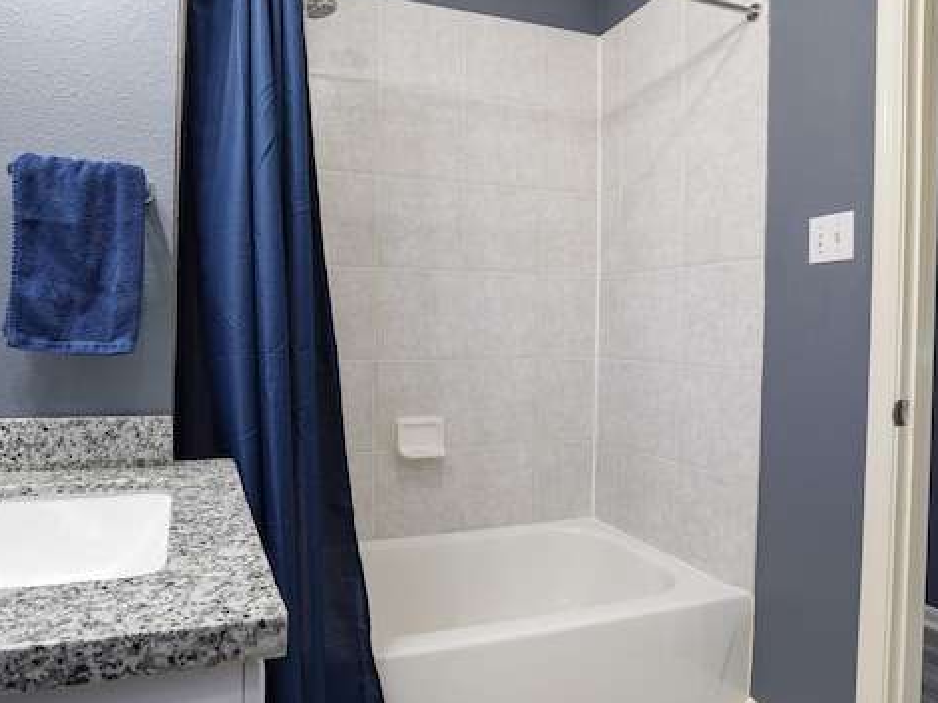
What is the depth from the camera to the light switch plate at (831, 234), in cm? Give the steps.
Opposite edges: (831, 213), (831, 263)
Actual size across the view ≈ 11.5 cm
Size in pixels = 263 − 213 = 50 px
Focal length ≈ 610 px
Depth = focal length × actual size / size in pixels = 610 × 11.5 / 50 = 140.3 cm
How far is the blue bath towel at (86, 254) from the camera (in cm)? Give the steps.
Opposite edges: (76, 159), (76, 355)
Actual size across the view ≈ 34.2 cm
Size in pixels = 355 − 159 = 196 px
Depth = focal length × actual size / size in pixels = 610 × 34.2 / 196 = 106.4 cm
